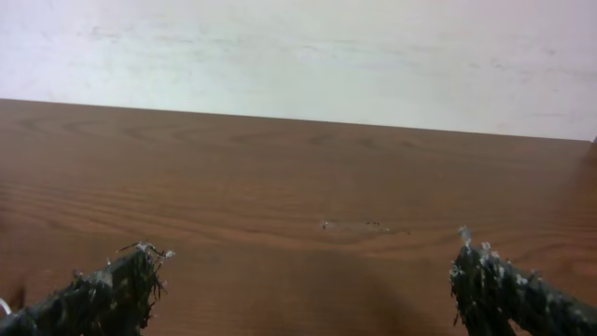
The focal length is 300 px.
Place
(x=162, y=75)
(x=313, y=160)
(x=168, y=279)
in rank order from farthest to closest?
(x=162, y=75) > (x=313, y=160) > (x=168, y=279)

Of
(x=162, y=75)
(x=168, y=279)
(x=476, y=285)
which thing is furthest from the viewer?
(x=162, y=75)

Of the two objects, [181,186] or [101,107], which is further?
[101,107]

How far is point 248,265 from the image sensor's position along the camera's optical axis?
0.995 ft

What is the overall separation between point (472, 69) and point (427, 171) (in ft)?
0.749

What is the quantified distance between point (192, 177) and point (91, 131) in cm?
25.2

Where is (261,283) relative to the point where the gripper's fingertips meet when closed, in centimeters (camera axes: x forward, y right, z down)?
(19.1, -3.2, 7.6)

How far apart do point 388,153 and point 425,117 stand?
0.485ft

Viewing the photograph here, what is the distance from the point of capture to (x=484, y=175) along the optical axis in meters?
0.471

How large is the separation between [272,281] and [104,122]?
18.70 inches

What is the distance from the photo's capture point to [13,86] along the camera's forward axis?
2.052ft

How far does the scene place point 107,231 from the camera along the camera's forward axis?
332 mm

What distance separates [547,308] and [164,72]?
2.119ft

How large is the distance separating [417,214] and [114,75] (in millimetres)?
609

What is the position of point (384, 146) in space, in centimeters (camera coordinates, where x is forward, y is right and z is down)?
(54.0, 15.9, -3.6)

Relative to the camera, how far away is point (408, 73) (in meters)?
0.558

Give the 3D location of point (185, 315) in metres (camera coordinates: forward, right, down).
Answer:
(0.255, -0.094, 0.127)

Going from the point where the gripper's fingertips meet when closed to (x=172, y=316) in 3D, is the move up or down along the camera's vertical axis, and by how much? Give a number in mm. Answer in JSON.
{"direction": "down", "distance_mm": 92}

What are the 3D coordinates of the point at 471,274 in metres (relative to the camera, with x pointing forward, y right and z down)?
(0.081, 0.047, 0.029)

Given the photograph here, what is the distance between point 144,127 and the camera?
55.7 centimetres

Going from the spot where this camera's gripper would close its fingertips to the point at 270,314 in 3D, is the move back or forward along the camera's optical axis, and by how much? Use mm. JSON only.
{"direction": "forward", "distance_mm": 166}

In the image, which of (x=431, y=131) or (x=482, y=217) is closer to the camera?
(x=482, y=217)

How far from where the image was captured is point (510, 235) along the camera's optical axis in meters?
0.357

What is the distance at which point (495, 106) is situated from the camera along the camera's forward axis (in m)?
0.577

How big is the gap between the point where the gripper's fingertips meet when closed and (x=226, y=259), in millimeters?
232

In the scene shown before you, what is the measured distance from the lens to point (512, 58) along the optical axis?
53.3 centimetres

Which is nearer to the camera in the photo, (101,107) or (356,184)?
(356,184)
